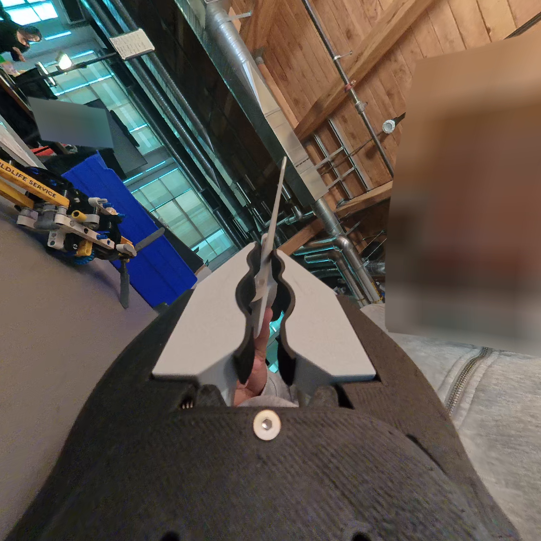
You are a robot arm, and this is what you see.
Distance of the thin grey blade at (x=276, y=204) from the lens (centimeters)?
14.8
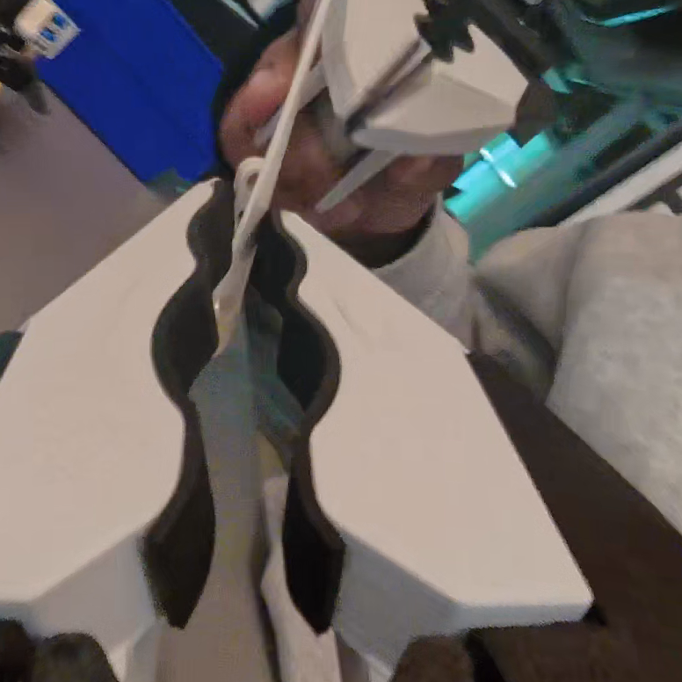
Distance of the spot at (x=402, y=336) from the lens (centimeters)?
9.9
